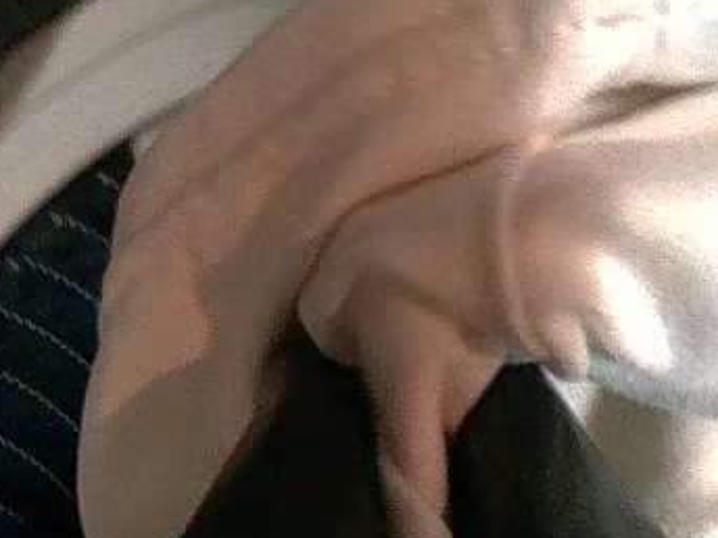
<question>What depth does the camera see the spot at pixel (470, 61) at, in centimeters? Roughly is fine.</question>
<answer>8</answer>
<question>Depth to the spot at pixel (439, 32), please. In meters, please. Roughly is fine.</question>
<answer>0.08</answer>
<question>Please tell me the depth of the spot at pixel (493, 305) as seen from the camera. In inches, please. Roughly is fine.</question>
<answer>3</answer>
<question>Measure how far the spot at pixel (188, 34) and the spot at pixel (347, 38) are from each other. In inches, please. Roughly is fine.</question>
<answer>12</answer>
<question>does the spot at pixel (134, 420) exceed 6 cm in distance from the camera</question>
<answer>Yes.</answer>
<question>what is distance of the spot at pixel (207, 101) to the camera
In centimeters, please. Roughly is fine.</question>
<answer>10</answer>
